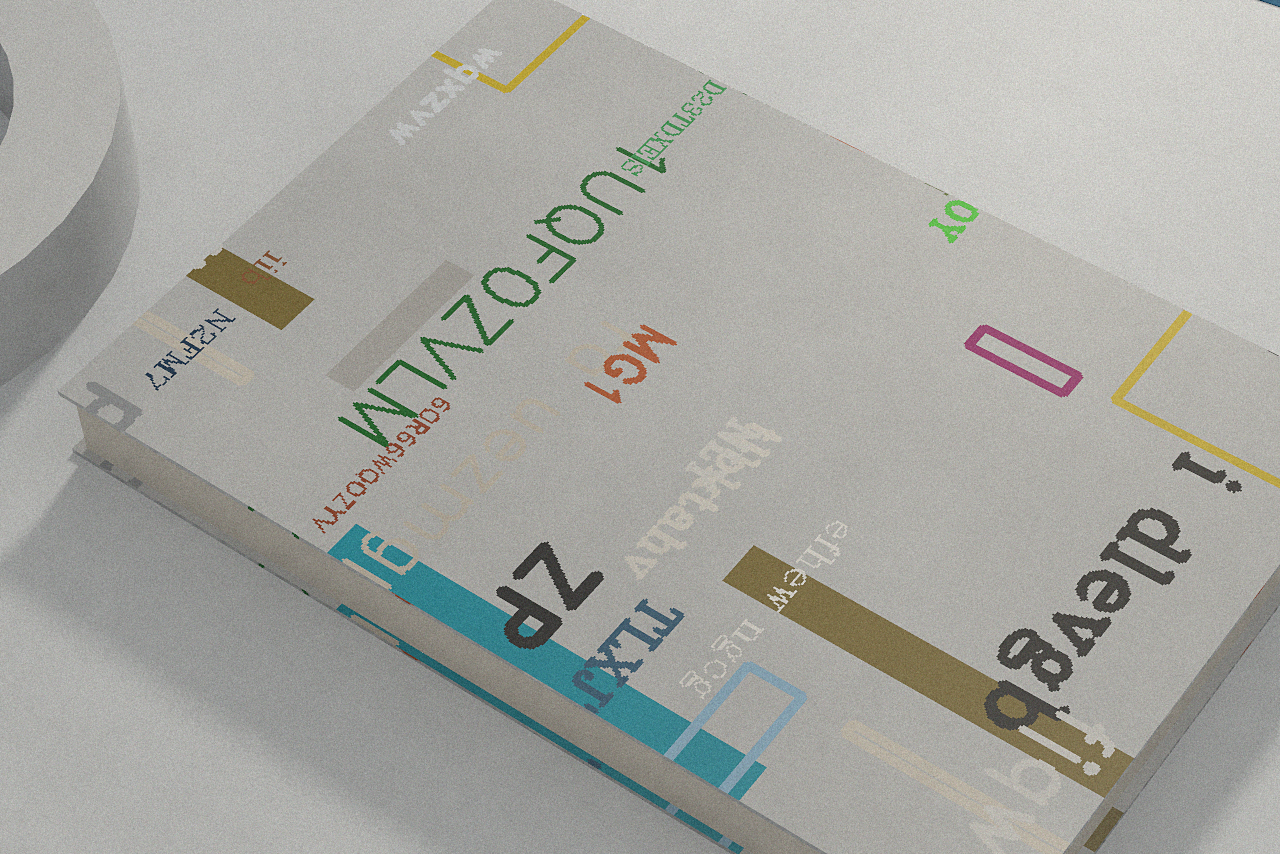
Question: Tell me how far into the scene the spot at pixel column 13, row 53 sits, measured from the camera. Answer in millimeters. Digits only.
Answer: 545

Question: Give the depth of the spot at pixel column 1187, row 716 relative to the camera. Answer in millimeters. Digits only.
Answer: 477

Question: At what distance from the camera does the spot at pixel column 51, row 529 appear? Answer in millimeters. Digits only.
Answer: 506

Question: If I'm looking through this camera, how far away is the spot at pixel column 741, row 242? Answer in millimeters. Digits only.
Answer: 523

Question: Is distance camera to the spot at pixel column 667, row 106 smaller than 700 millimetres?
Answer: yes

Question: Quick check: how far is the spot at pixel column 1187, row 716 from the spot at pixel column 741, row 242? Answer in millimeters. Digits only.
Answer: 112

